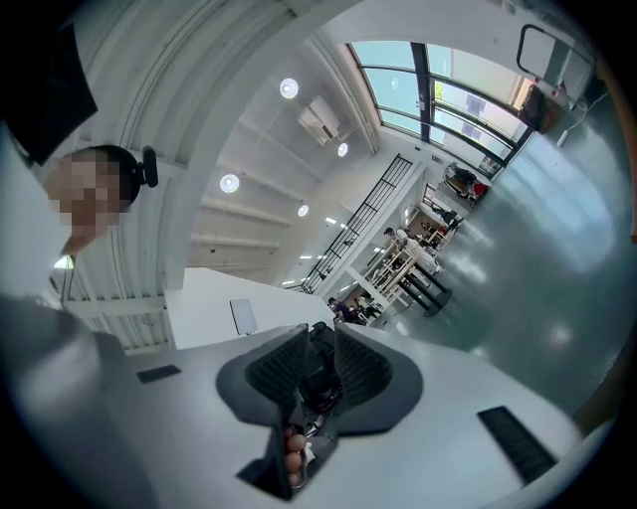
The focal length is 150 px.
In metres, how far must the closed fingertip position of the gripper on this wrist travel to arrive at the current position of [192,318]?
2.759

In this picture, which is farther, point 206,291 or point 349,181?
point 349,181

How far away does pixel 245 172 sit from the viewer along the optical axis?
4.702 metres

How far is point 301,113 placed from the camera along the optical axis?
402.0cm

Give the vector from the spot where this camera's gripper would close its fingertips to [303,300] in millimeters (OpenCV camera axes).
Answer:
(-531, 1610, 4663)

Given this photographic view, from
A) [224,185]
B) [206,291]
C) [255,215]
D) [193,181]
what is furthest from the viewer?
[255,215]

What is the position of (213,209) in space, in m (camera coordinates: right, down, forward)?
(-4.029, -1.565, 4.911)

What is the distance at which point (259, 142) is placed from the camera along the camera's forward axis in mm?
4279

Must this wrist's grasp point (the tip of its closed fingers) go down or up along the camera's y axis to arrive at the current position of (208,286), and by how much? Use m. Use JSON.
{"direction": "down", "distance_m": 0.741}

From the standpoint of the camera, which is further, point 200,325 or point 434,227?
point 434,227

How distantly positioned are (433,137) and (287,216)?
23.351ft

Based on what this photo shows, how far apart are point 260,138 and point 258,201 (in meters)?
2.542

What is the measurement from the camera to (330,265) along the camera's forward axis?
25.710ft

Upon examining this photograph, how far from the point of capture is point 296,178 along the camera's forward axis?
632.1 cm

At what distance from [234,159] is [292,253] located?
540.8cm

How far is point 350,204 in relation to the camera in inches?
274.19

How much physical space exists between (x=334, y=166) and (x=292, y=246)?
4.836m

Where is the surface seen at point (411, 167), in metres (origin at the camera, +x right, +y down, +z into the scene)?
(3.927, -3.538, 5.327)

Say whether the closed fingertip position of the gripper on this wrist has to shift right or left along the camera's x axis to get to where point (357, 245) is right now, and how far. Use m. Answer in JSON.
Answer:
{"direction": "right", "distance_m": 1.748}

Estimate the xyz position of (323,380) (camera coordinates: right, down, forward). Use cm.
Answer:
(5.8, 165.8, 155.5)

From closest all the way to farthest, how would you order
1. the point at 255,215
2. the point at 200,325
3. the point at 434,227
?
1. the point at 200,325
2. the point at 255,215
3. the point at 434,227

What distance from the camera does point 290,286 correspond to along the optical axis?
9.038 metres

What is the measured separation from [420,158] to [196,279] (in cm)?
823.8

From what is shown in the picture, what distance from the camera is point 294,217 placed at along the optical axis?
800.6 cm

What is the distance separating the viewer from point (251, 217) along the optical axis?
630.6cm

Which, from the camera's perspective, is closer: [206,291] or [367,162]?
[206,291]

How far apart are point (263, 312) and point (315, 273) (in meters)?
5.309
